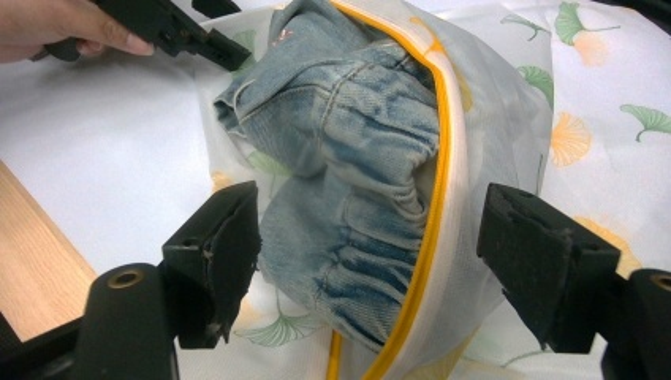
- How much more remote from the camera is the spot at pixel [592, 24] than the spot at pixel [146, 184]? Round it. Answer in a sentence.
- The spot at pixel [592, 24] sits deeper in the scene than the spot at pixel [146, 184], by 4 inches.
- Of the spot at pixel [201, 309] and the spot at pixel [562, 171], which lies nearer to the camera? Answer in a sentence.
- Between the spot at pixel [201, 309] and the spot at pixel [562, 171], the one that comes first in depth is the spot at pixel [201, 309].
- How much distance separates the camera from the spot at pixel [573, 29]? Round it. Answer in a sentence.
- The camera is separated from the spot at pixel [573, 29] by 14 inches.
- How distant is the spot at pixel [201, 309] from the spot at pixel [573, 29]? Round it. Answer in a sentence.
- The spot at pixel [201, 309] lies at a distance from the spot at pixel [573, 29] of about 17 inches.
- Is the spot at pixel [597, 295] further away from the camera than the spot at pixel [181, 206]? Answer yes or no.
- No
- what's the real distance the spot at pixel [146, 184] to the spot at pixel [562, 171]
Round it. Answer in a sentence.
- The real-world distance between the spot at pixel [146, 184] and the spot at pixel [562, 171] is approximately 12 inches.
